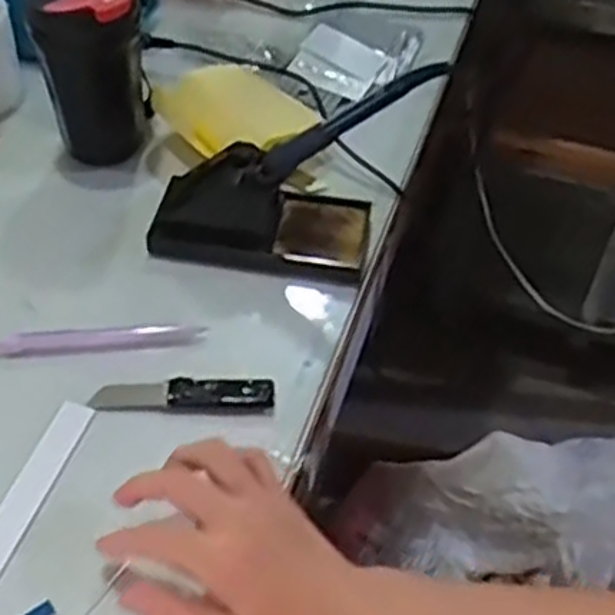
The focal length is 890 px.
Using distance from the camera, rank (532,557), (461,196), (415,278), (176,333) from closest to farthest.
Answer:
1. (176,333)
2. (532,557)
3. (461,196)
4. (415,278)

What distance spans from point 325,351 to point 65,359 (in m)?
0.176

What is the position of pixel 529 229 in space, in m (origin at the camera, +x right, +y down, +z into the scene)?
(0.365, -0.129, 1.487)

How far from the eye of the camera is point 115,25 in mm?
637

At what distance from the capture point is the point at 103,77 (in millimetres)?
670

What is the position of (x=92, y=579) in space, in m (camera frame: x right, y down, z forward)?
(-0.120, 0.152, 0.494)

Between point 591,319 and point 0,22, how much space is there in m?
1.223

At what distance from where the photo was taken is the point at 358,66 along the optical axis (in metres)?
0.821

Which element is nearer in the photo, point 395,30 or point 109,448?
point 109,448

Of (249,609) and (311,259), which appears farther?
(311,259)

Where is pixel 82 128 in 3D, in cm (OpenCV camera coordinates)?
(-18.0, -14.3, 70.1)

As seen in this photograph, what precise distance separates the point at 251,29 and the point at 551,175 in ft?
2.164

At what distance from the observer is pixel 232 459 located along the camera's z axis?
486 millimetres

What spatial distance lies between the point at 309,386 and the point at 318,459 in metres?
0.551

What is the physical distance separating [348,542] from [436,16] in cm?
59.2

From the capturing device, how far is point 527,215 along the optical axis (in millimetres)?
1471

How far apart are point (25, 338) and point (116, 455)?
0.114 meters

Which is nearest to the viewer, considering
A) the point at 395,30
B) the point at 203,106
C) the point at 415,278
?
the point at 203,106

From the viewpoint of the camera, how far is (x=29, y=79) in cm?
78.0

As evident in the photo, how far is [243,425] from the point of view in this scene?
57.3cm

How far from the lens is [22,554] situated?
1.654 ft

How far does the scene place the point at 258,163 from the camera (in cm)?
63.6

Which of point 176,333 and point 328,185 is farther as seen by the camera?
point 328,185
